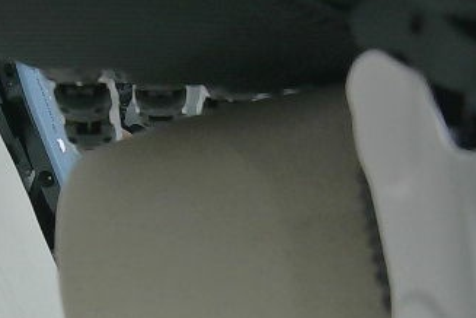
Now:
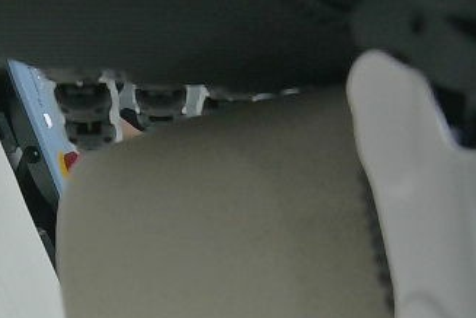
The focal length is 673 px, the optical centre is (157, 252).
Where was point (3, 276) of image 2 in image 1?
[21, 301]
